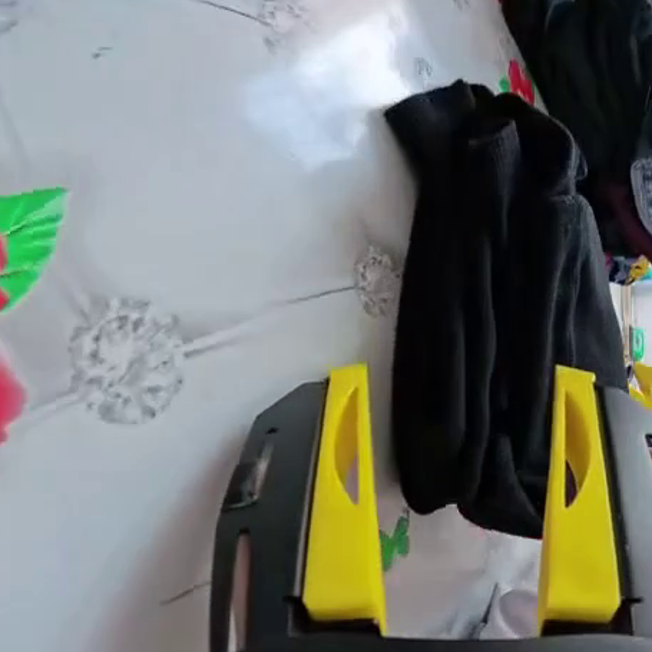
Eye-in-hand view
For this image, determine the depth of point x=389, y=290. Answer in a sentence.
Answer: From the look of it, point x=389, y=290 is 20.4 cm from the camera.
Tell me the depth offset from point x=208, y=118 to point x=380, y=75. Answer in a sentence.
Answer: Compared with point x=208, y=118, point x=380, y=75 is farther from the lens by 6.9 cm.
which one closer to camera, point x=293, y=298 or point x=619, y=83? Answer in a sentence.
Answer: When point x=293, y=298 and point x=619, y=83 are compared by distance to the camera, the closer is point x=293, y=298.
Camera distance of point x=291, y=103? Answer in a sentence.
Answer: From the viewpoint of this photo, point x=291, y=103 is 15.7 cm away.
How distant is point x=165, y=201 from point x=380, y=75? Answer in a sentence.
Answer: Going straight from point x=380, y=75 to point x=165, y=201 covers 14.5 cm.
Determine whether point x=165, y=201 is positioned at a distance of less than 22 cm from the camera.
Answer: Yes.
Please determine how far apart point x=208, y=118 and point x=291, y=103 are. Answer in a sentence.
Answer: The distance separating point x=208, y=118 and point x=291, y=103 is roughly 4.1 cm.
